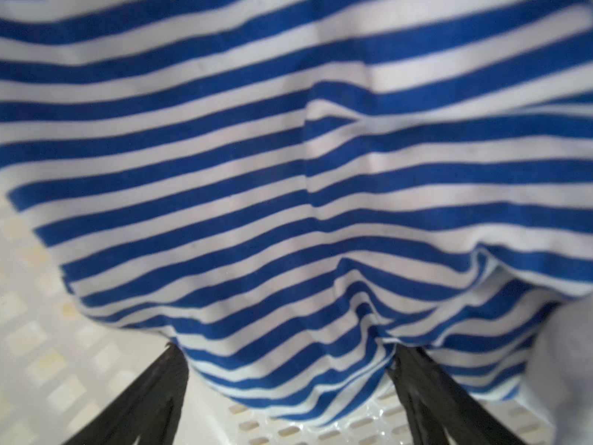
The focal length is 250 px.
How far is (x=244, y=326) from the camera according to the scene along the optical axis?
0.08 metres

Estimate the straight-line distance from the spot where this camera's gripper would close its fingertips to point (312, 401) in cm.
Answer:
1.6

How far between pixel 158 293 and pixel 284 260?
0.04 meters

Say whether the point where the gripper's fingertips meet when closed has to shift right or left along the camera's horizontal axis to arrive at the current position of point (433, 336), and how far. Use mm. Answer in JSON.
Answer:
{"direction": "right", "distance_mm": 45}

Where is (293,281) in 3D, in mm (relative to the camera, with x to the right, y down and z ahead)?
(-1, 18, 82)

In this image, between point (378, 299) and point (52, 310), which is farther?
point (52, 310)

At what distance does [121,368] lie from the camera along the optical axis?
124mm

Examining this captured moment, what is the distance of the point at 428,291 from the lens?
0.07 meters

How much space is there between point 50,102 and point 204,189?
0.04 m

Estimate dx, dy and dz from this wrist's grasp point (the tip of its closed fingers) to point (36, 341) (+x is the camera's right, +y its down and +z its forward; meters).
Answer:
(-0.125, 0.009, 0.026)

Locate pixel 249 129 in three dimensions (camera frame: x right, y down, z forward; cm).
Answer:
(-1.3, -2.5, 6.9)

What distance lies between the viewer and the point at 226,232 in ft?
0.26

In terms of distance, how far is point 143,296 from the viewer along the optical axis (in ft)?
0.26

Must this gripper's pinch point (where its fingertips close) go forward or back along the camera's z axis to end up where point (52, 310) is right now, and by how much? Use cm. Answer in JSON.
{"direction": "forward", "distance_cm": 2.2}

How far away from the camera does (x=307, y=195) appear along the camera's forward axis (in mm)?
76

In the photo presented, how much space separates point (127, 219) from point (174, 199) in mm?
15

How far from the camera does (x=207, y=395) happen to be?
0.12 meters

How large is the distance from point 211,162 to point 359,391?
0.301 feet

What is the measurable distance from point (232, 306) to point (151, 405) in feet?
0.11

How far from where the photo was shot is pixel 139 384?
0.07 metres

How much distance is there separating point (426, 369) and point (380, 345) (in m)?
0.01

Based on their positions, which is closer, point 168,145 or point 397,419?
point 168,145

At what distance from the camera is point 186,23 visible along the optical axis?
0.06 m

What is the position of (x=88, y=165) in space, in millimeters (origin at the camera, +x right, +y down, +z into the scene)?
(-59, -15, 68)

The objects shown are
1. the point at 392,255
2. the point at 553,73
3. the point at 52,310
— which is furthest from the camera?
the point at 52,310

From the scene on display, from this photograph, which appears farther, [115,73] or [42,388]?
[42,388]

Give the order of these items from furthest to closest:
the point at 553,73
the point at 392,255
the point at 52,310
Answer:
the point at 52,310, the point at 392,255, the point at 553,73
